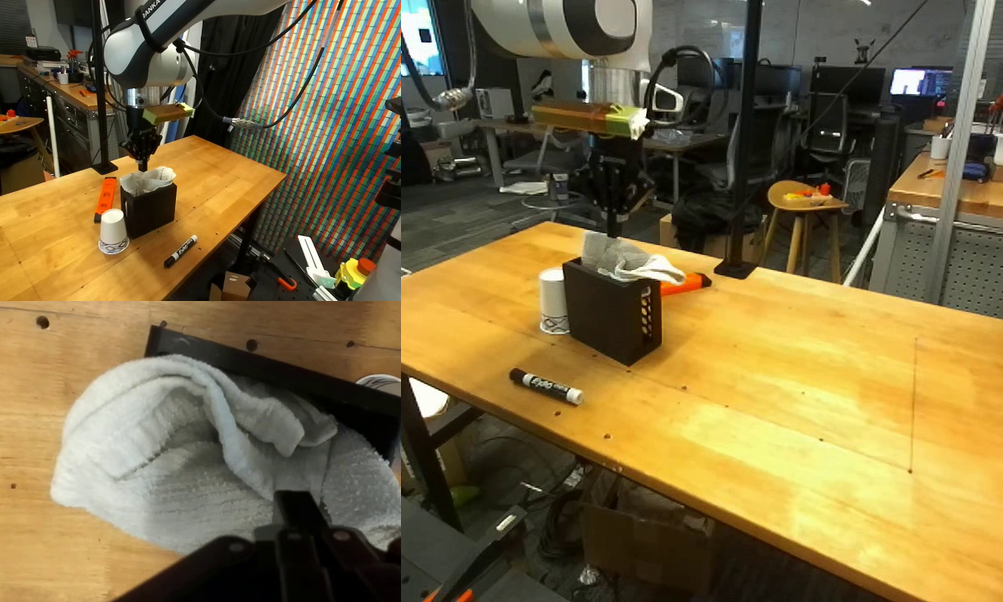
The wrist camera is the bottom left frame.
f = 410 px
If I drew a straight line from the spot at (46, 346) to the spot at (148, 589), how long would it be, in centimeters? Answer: 27.2 centimeters
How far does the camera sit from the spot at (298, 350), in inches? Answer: 12.8 inches
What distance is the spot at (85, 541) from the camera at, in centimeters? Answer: 35.9 centimeters
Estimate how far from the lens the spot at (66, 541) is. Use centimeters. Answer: 35.9 centimeters
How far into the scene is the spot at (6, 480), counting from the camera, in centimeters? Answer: 34.7 centimeters
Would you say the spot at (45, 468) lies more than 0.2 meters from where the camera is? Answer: yes
